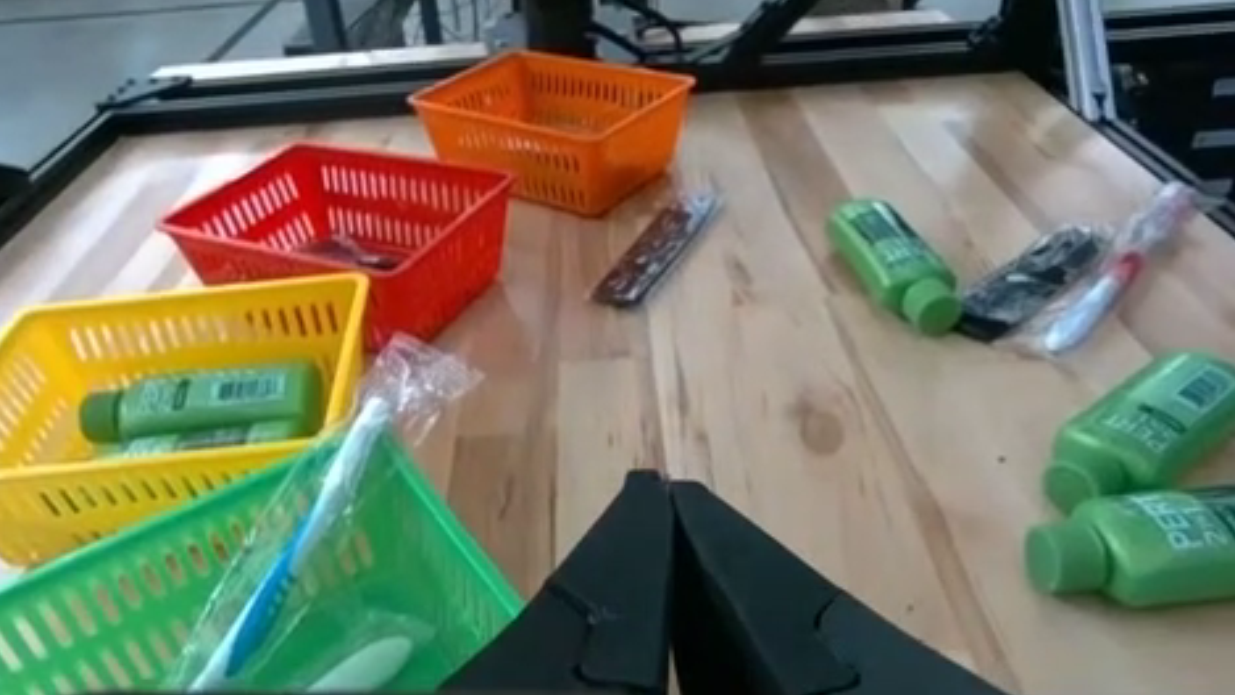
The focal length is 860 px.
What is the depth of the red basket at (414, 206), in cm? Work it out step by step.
Real span ≈ 18.6 cm
Edges: (171, 216), (496, 270)
Apparent span = √((496 - 171)² + (270 - 216)²) = 329 px
Depth = focal length · real span / apparent span = 860 · 18.6 / 329 = 48.6 cm
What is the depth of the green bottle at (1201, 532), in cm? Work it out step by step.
Real span ≈ 3.6 cm
Edges: (1197, 491), (1208, 598)
Apparent span = √((1208 - 1197)² + (598 - 491)²) = 108 px
Depth = focal length · real span / apparent span = 860 · 3.6 / 108 = 28.7 cm
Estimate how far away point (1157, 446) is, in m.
0.319
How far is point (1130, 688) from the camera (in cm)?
27.3
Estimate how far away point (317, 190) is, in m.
0.556
